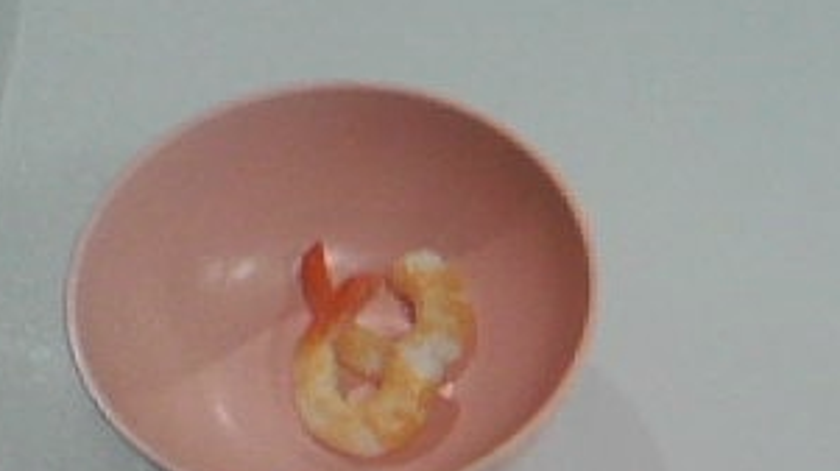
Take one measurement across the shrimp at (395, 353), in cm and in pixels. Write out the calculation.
Physical span ≈ 4.8 cm
Opposite edges: (297, 349), (464, 357)
Apparent span = √((464 − 297)² + (357 − 349)²) = 167 px
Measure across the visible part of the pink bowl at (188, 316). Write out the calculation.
Physical span ≈ 13.2 cm
Opposite edges: (68, 299), (593, 299)
Apparent span = 593 − 68 = 525 px
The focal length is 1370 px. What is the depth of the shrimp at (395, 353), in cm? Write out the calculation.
Depth = focal length × physical span ÷ apparent span = 1370 × 4.8 ÷ 167 = 39.4 cm
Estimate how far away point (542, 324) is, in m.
0.380
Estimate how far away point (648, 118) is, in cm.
46.3
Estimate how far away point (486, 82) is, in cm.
46.6
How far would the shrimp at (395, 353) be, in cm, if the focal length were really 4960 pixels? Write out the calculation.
Depth = focal length × physical span ÷ apparent span = 4960 × 4.8 ÷ 167 = 142.6 cm
